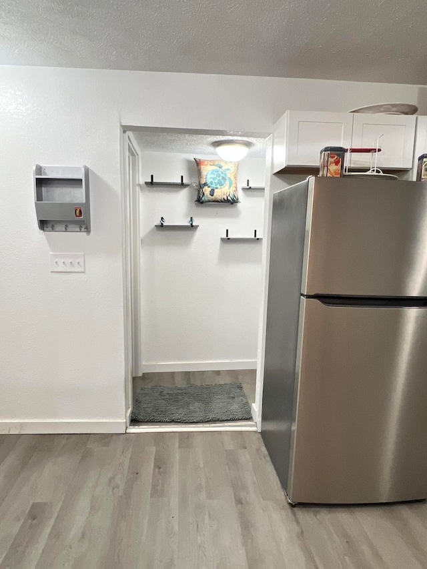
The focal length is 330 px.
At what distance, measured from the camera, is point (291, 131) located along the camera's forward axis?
1833mm

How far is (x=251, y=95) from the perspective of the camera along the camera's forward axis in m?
2.07

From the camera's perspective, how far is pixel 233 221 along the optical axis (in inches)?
132

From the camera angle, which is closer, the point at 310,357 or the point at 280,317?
the point at 310,357

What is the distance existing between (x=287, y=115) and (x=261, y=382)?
1.72 metres

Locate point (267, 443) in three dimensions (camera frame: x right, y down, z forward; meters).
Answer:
(0.35, 1.04, 2.15)

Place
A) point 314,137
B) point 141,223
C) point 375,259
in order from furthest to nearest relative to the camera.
1. point 141,223
2. point 314,137
3. point 375,259

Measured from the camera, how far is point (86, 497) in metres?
1.77

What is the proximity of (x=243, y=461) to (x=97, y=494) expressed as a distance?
87 cm

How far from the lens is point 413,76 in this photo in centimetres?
199

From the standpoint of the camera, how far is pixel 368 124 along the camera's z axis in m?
1.85

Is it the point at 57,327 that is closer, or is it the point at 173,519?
the point at 173,519

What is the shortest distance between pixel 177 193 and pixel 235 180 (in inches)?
22.8

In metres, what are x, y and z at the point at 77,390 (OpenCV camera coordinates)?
(-0.94, 0.73, 2.27)

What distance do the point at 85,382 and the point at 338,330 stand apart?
1.69m

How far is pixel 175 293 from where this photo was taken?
11.1ft

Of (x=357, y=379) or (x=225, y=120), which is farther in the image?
(x=225, y=120)

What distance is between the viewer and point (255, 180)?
10.9 ft

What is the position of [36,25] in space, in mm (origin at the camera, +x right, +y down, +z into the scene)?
(-833, -1220, 1558)

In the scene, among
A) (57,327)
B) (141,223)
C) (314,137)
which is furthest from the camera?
(141,223)

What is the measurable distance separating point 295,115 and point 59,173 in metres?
1.44

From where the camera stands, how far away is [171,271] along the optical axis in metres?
3.35

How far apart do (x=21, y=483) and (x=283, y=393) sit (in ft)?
5.08
